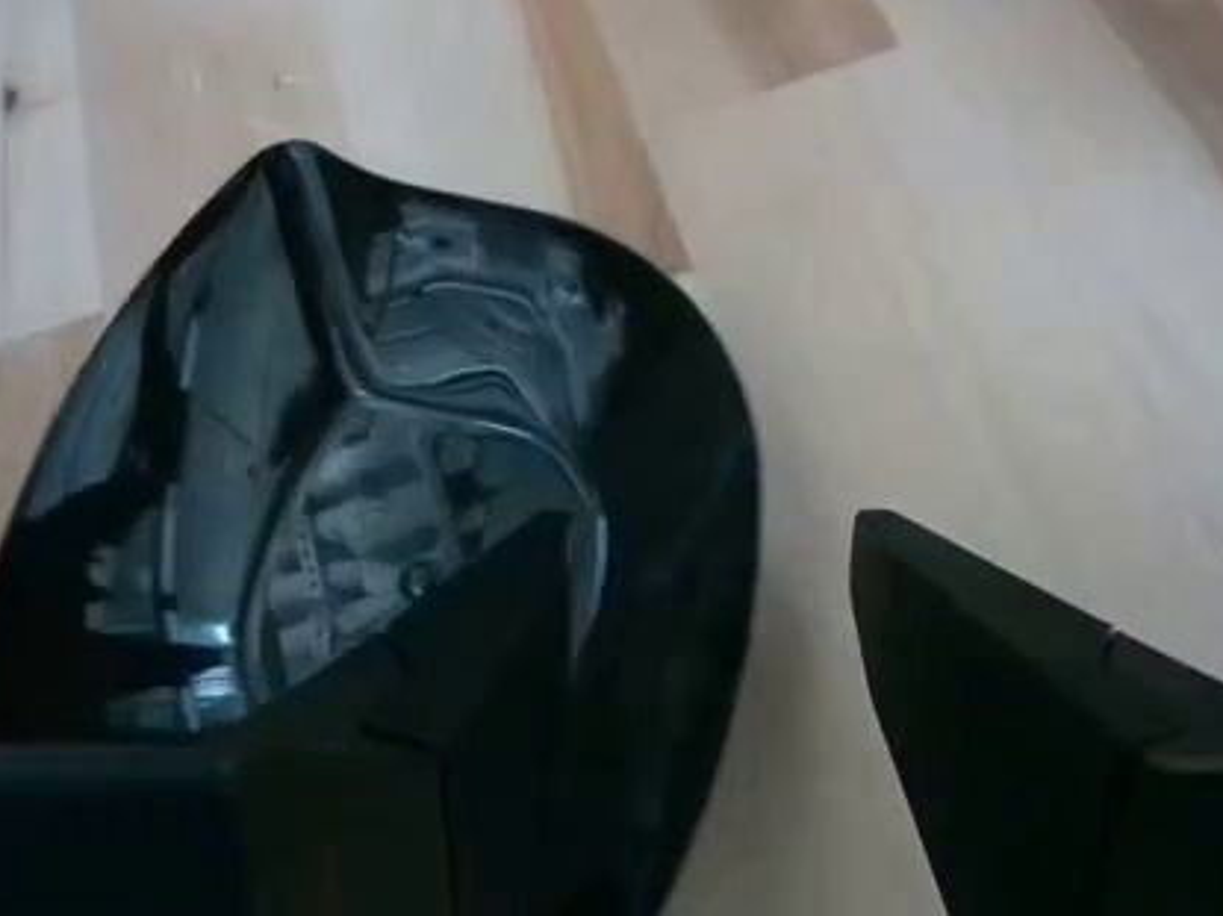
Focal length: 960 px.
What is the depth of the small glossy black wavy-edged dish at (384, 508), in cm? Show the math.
Physical size ≈ 8.5 cm
Edges: (59, 411), (747, 638)
Size in pixels = √((747 - 59)² + (638 - 411)²) = 724 px
Distance = focal length · physical size / size in pixels = 960 · 8.5 / 724 = 11.3 cm
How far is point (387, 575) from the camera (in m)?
0.111
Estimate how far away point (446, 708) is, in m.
0.063
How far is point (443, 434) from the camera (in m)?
0.115
